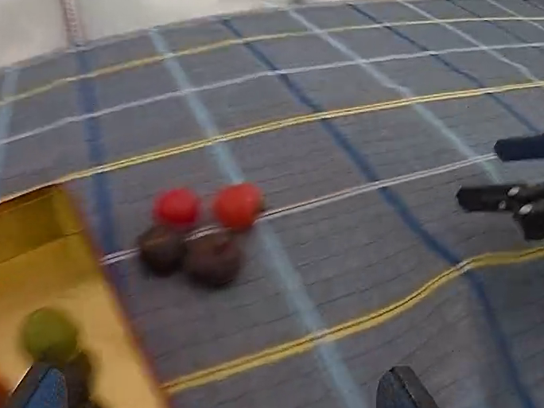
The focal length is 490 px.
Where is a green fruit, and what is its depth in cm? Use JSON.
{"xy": [51, 337], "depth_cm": 25.0}
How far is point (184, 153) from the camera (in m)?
0.417
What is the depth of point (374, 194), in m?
0.358
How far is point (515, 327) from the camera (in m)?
0.255
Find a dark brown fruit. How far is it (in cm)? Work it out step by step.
Position in the image: (215, 258)
Edge pixels: (184, 258), (242, 258)
Size in pixels = 242 - 184 = 58 px
True size ≈ 3.5 cm
Depth = focal length * true size / size in pixels = 490 * 3.5 / 58 = 29.6 cm
